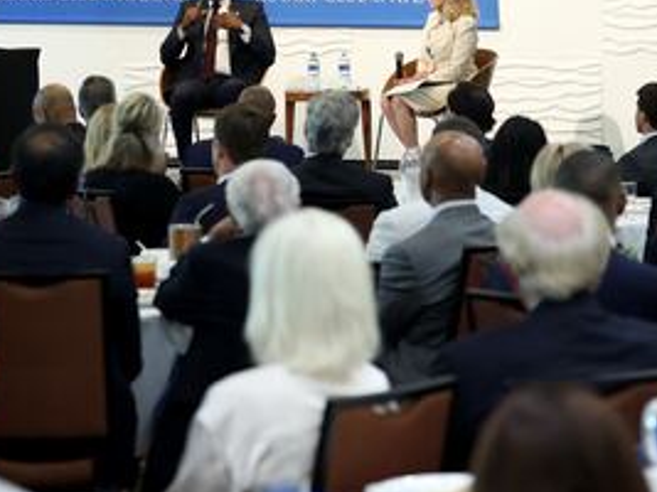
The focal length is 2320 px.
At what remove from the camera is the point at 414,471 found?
417 cm

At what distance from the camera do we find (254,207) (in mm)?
5884

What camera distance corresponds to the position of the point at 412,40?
15.0m

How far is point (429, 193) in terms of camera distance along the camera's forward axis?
6746 millimetres

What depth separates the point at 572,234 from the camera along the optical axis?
14.6ft

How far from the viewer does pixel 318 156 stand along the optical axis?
824 centimetres

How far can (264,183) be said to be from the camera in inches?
232

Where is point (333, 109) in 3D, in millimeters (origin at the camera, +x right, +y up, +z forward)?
(17, 481, 8163)

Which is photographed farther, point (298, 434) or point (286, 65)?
point (286, 65)

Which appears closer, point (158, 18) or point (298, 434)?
point (298, 434)

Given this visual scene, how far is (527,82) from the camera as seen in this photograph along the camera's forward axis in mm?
14671

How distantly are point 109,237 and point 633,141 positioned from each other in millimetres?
8693

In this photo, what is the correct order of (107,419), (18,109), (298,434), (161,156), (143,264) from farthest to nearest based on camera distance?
1. (18,109)
2. (161,156)
3. (143,264)
4. (107,419)
5. (298,434)

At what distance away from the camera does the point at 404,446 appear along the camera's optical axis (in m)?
4.13

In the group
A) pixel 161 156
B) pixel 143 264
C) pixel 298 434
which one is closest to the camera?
pixel 298 434

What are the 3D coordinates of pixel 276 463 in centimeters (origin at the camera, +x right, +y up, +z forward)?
(-9, -38, 410)

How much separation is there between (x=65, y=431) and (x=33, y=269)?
501mm

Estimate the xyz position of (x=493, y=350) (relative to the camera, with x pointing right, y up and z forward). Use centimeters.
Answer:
(31, -20, 439)

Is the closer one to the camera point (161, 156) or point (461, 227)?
point (461, 227)

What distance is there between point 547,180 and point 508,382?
2479 millimetres

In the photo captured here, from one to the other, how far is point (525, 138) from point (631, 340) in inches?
153

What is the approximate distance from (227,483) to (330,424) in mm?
239

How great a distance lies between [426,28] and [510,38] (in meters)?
1.04
